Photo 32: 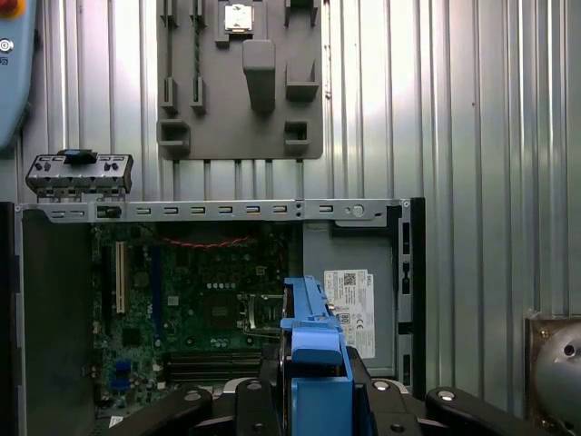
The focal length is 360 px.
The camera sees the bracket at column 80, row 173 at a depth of 0.326 meters.
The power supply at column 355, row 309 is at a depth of 0.310 meters.
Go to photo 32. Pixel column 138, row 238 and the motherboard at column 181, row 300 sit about 0.093 meters from each other.
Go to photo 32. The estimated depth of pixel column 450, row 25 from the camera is 0.476 meters.
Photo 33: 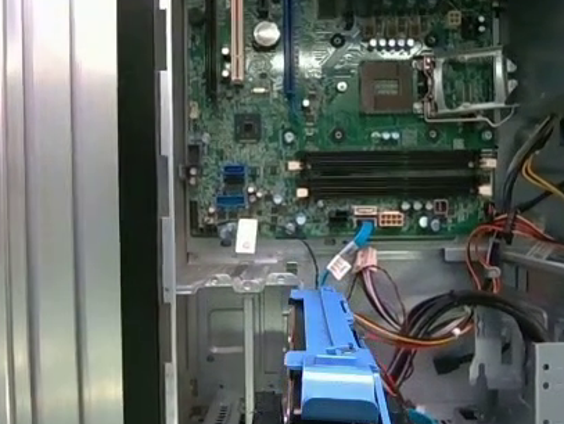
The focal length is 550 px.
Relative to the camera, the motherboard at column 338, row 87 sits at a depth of 0.431 meters.
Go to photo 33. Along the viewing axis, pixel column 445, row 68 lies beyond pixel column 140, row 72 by 0.150 meters.
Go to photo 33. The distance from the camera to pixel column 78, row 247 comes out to 0.460 meters.
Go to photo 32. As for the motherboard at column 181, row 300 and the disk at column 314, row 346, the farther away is the motherboard.
